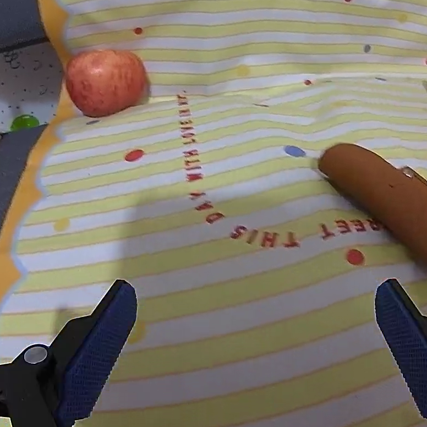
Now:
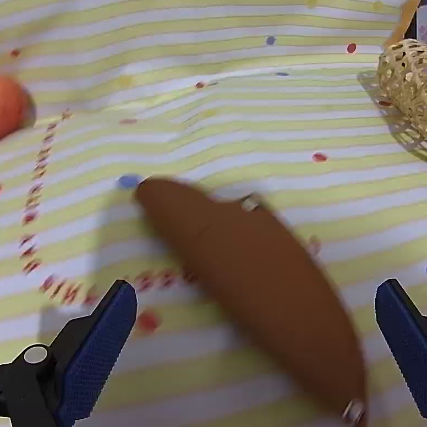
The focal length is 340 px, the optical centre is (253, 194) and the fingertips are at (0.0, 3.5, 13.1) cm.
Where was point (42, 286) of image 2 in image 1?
[231, 235]
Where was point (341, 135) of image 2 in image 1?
out of view
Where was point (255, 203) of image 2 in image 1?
[411, 173]
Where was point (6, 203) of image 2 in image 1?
[156, 165]
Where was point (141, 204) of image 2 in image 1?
[318, 169]
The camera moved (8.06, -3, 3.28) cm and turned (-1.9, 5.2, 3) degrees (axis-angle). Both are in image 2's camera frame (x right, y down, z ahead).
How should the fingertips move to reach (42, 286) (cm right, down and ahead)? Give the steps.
In image 1: (231, 235)
Lens distortion: too large to triangulate
Depth by eye ≈ 14.3 cm
Right of the camera ≈ -10.7 cm
Down from the camera ≈ 4.6 cm
From the fingertips = (right, down, depth) − fingertips = (-10.7, 4.6, 14.3) − (0.0, 3.5, 13.1) = (-10.7, 1.1, 1.2) cm
Would closing now pinch that exact spot? no
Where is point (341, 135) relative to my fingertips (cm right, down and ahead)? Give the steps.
In image 1: out of view, so can't triangulate
Depth by eye ≈ 26.3 cm
Right of the camera ≈ 7.1 cm
Down from the camera ≈ -4.7 cm
From the fingertips = (right, down, depth) − fingertips = (7.1, -4.7, 26.3) − (0.0, 3.5, 13.1) = (7.1, -8.2, 13.2) cm
Would closing now pinch that exact spot? no
